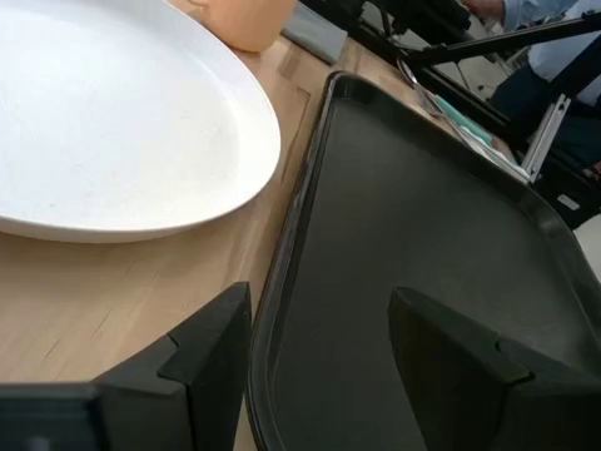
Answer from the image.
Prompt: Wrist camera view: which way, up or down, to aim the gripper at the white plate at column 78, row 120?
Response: up

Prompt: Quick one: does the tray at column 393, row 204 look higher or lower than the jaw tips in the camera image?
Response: higher

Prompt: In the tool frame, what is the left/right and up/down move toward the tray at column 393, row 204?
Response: right: 0.072 m and down: 0.031 m

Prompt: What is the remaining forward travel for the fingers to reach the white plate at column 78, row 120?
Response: 0.111 m

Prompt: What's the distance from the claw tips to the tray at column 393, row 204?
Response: 0.212 m

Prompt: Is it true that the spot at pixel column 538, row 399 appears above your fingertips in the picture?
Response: no

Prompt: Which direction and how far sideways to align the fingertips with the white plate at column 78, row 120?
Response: left: 0.113 m

